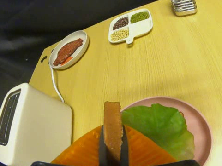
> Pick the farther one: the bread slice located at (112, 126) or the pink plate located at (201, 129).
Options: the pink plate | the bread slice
the pink plate
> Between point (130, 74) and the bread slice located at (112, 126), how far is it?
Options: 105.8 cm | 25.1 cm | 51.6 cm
25.1 cm
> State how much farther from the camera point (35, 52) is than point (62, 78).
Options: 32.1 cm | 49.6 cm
32.1 cm
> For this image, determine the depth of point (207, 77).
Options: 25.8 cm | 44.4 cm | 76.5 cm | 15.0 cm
25.8 cm
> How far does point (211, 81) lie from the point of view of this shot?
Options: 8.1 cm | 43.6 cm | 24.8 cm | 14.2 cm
24.8 cm
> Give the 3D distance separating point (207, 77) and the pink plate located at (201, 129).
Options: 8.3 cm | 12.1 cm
12.1 cm
